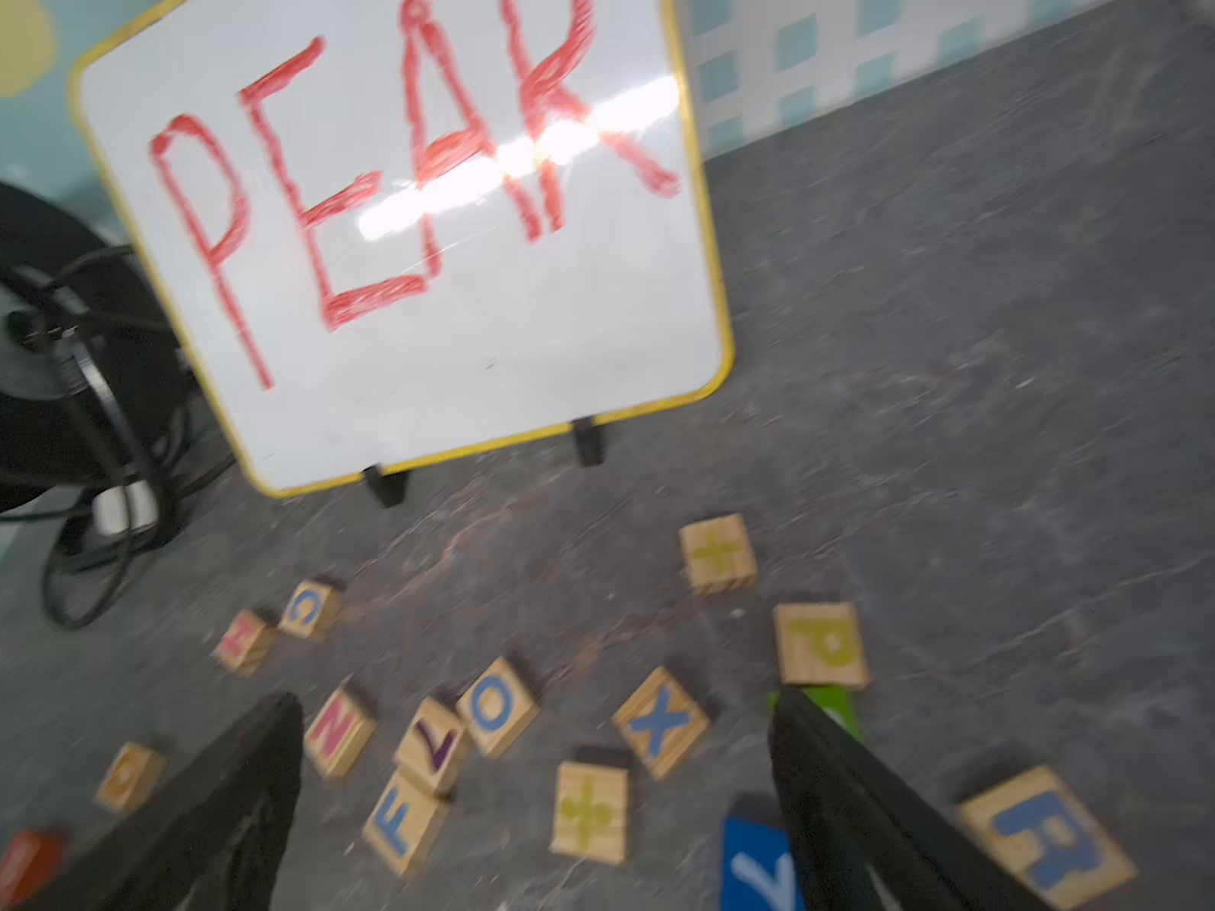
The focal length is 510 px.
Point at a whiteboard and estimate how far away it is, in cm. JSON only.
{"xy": [541, 320], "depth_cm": 30.0}
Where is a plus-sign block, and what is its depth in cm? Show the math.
Pixel: (591, 805)
Opposite edges: (555, 809), (626, 816)
Size in pixels = sqrt((626 - 555)**2 + (816 - 809)**2) = 71 px
Actual size ~ 3.0 cm
Distance = focal length * actual size / size in pixels = 510 * 3.0 / 71 = 21.5 cm
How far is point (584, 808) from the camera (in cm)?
21.5
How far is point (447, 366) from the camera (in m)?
0.322
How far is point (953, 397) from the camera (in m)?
0.259
